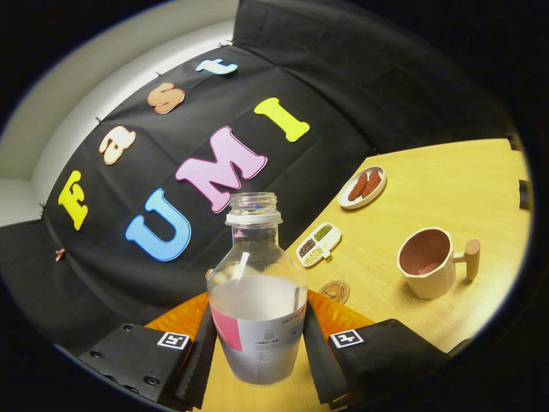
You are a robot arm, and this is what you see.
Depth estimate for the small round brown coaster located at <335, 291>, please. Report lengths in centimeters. about 36.4 centimeters
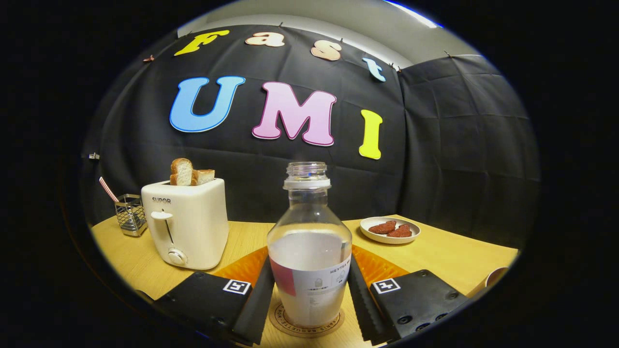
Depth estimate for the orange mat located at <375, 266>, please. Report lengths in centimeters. about 9.5 centimeters
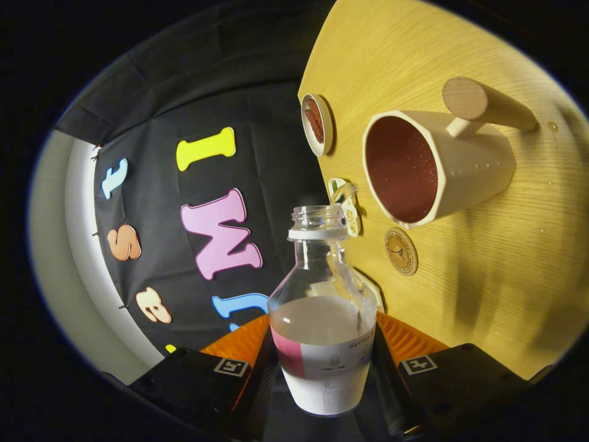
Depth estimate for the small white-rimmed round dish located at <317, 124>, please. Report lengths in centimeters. about 52.1 centimeters
